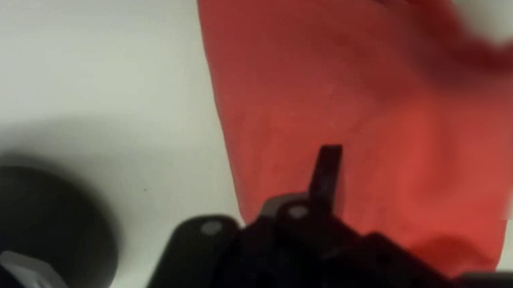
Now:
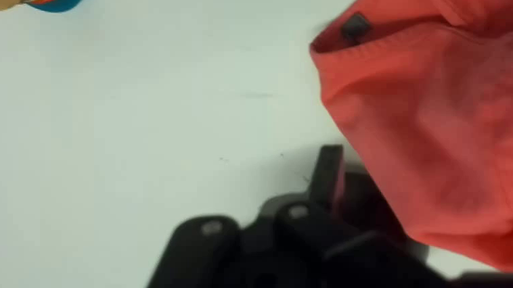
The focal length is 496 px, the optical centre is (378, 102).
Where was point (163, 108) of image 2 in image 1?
out of view
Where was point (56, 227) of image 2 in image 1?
out of view
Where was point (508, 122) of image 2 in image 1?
moved
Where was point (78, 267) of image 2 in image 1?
out of view
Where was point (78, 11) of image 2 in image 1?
out of view
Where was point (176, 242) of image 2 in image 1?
on the gripper
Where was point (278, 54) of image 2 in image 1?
out of view
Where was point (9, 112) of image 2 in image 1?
out of view
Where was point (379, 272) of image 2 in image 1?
on the gripper
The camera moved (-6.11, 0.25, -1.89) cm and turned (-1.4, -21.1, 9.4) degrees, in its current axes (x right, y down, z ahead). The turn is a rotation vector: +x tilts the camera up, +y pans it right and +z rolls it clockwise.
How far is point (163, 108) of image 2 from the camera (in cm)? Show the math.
Same point in image 1: out of view, so can't triangulate
Depth by eye ≈ 41.3 cm
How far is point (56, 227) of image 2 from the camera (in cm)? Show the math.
Same point in image 1: out of view, so can't triangulate
Depth by eye ≈ 53.5 cm
